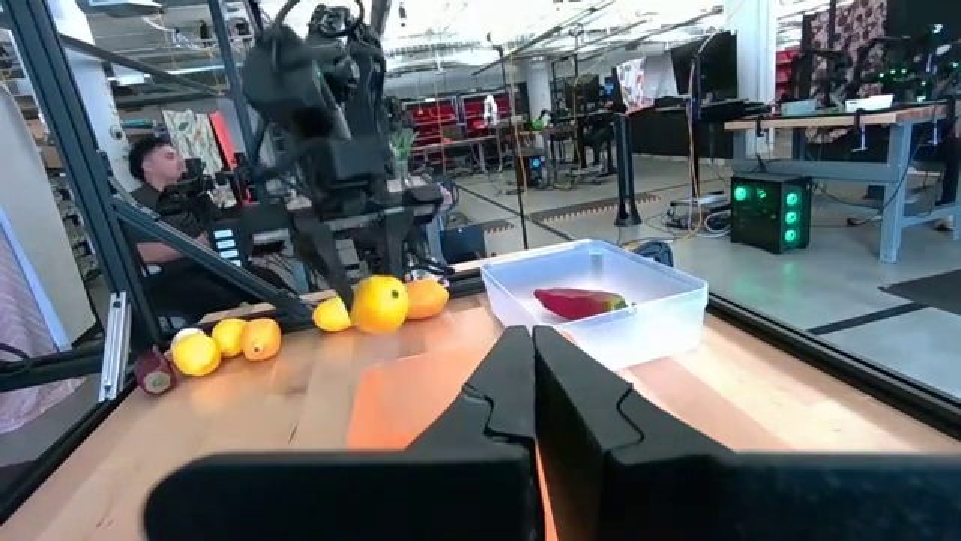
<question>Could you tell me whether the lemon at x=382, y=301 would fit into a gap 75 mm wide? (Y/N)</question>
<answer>Y</answer>
